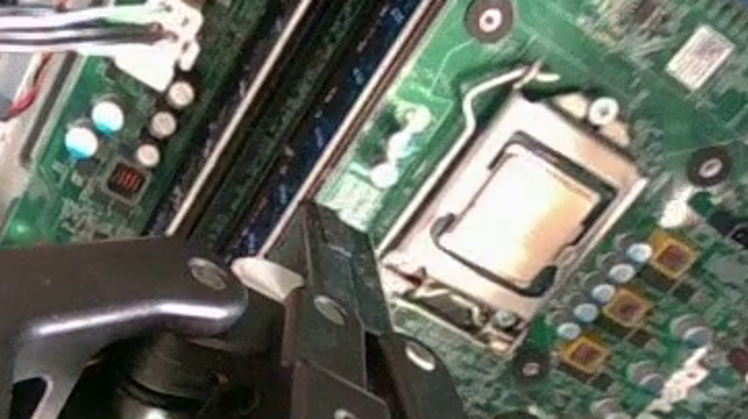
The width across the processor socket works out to 6.4 cm.
